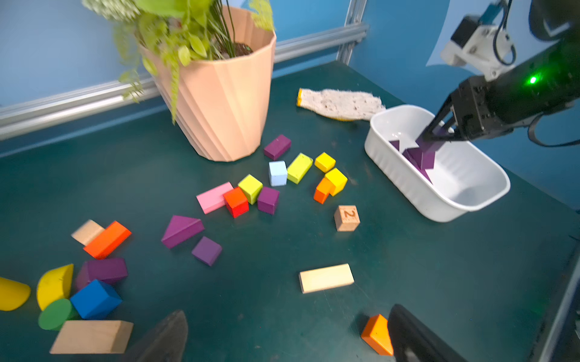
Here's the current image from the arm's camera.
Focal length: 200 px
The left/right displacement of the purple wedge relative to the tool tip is 148 mm left.
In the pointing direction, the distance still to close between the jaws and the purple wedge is 177 mm.
